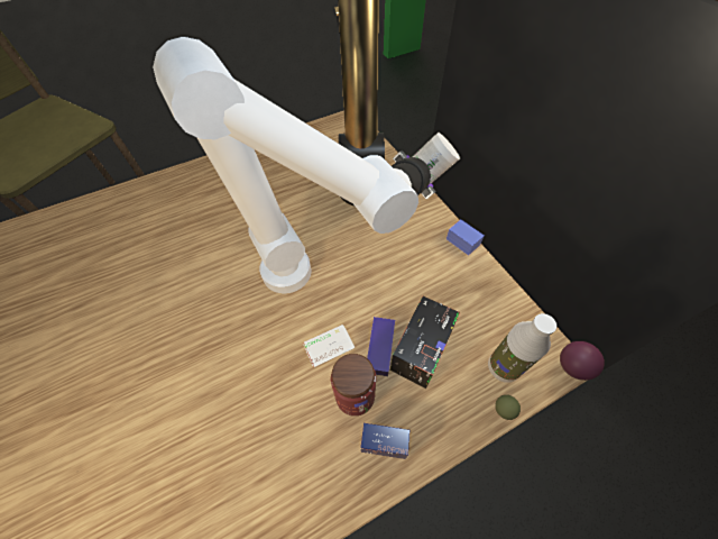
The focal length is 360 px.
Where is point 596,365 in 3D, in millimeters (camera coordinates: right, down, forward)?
(395, 160, 603)

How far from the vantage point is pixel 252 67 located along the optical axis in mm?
2439

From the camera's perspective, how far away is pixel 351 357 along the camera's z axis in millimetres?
551

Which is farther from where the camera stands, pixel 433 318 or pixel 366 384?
pixel 433 318

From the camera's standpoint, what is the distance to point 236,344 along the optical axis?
2.299 ft

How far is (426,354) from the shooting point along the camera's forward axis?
23.54 inches

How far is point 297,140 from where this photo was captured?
45.5 cm

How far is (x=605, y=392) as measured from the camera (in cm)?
122.4

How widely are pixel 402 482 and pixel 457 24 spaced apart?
3.913 feet

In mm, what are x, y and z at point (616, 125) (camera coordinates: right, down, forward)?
(556, -311, 782)

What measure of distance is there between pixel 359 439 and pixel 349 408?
73 mm

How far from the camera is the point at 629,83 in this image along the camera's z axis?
2.383 ft

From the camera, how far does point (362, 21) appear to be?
0.627 metres

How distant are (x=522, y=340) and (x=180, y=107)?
54.3cm

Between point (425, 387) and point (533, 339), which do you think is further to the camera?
point (425, 387)

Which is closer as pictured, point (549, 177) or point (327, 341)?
point (327, 341)

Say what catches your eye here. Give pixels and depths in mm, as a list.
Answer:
- card (328,345): 695 mm
- ball (507,407): 591 mm
- bottle (522,348): 545 mm
- jar (353,384): 529 mm

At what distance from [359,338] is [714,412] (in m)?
1.298
